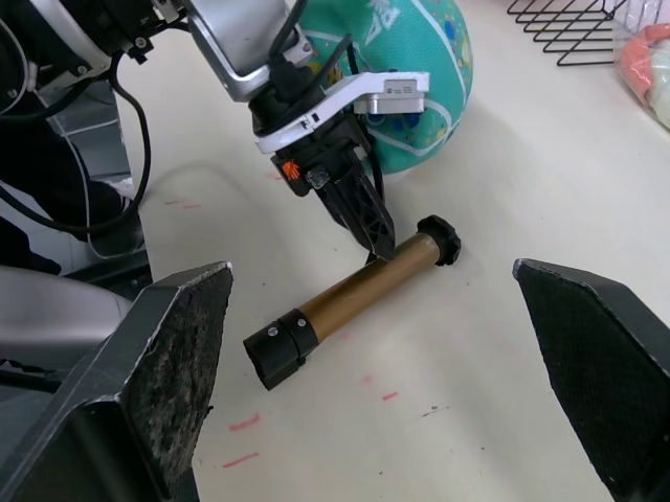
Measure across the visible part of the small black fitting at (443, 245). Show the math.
True span ≈ 4.1 cm
Opposite edges: (428, 216), (453, 262)
Apparent span = √((453 − 428)² + (262 − 216)²) = 52 px
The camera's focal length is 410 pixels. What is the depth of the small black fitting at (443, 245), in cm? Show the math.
Distance from the camera = focal length × true span ÷ apparent span = 410 × 4.1 ÷ 52 = 32.3 cm
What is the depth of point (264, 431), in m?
0.26
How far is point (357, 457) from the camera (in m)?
0.26
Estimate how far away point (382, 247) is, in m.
0.27
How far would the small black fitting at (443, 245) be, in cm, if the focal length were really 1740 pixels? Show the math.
Distance from the camera = focal length × true span ÷ apparent span = 1740 × 4.1 ÷ 52 = 137.2 cm
